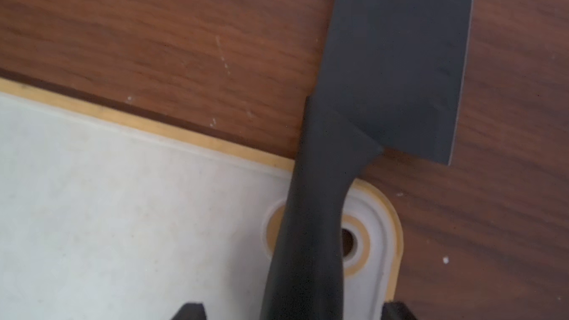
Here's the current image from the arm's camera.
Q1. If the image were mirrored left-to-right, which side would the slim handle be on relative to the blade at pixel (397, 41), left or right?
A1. Right

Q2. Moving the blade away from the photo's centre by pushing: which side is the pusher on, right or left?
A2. Left

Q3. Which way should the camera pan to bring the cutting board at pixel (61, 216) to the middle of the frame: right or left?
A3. Left

